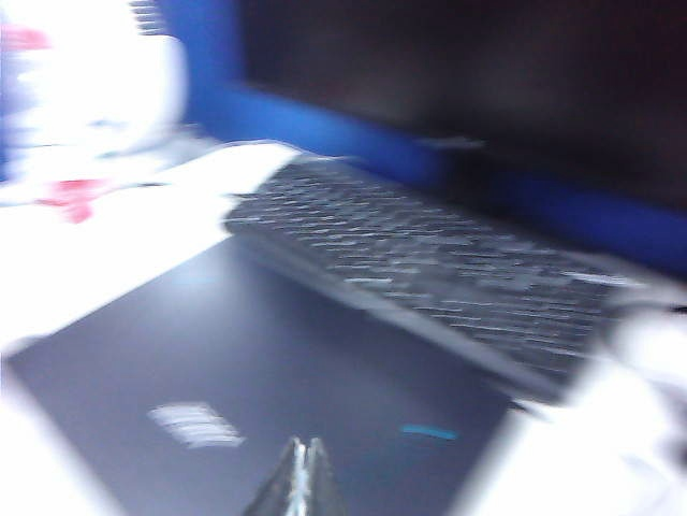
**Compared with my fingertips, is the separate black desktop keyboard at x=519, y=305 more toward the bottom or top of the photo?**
top

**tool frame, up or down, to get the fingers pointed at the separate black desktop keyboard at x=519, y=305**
down

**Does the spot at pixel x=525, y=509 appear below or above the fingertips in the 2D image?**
below

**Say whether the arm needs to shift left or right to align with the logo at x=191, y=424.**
left

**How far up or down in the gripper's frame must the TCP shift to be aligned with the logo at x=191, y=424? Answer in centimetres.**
down by 19.4 cm

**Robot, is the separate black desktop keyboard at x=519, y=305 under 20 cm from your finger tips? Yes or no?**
no

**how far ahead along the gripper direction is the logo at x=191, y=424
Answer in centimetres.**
approximately 16.4 cm

